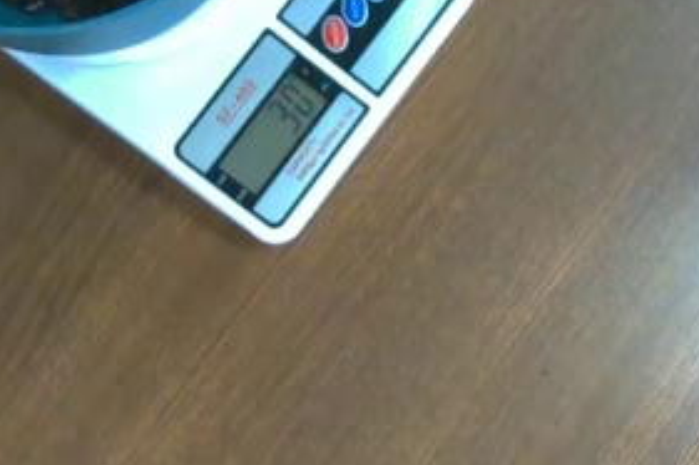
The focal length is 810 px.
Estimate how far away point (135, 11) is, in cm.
26.4
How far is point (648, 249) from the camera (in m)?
0.367
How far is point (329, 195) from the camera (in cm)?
36.3
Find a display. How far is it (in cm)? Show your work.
Location: (282, 125)
Opposite edges: (238, 180), (310, 84)
Apparent size = sqrt((310 - 238)^2 + (180 - 84)^2) = 120 px
Actual size ≈ 5.2 cm
Depth = focal length * actual size / apparent size = 810 * 5.2 / 120 = 35.1 cm
